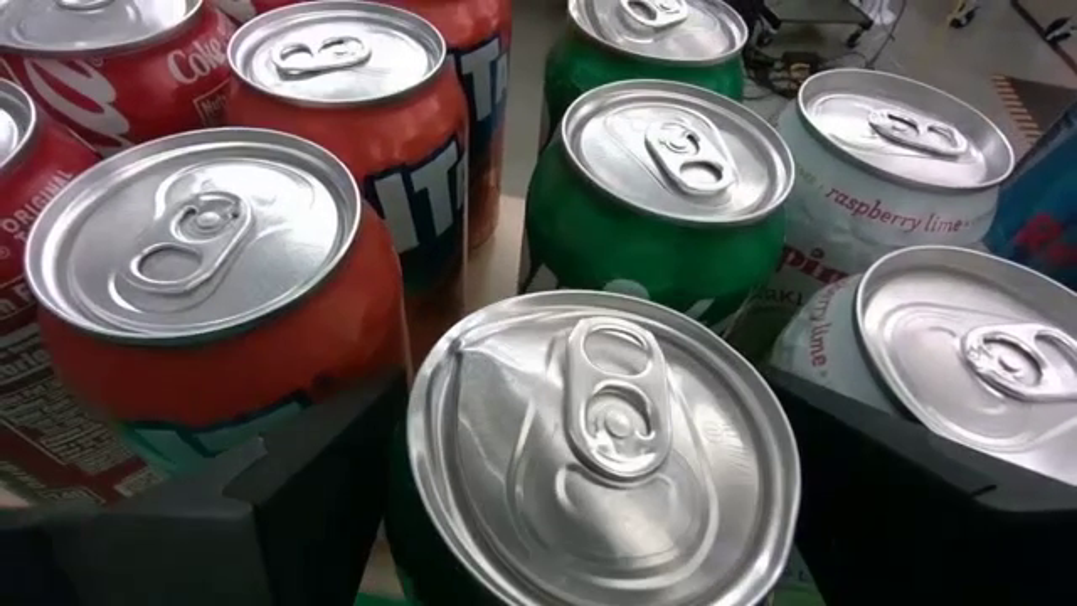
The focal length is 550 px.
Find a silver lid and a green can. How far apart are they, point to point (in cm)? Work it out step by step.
Silver lid: pixel (611, 489), depth ≈ 6.8 cm
Green can: pixel (663, 175), depth ≈ 11.9 cm
Gap in the image plane ≈ 5.4 cm
Depth gap = 11.9 - 6.8 = 5.1 cm
Distance = sqrt(gap in the image plane^2 + depth gap^2) = sqrt(5.4^2 + 5.1^2) = 7.4 cm
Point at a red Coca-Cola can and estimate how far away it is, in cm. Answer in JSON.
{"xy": [118, 61], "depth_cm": 13.2}
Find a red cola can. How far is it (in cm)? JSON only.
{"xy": [345, 83], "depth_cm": 12.9}
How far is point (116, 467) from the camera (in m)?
0.148
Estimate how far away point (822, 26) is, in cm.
284.3
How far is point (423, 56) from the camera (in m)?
0.144
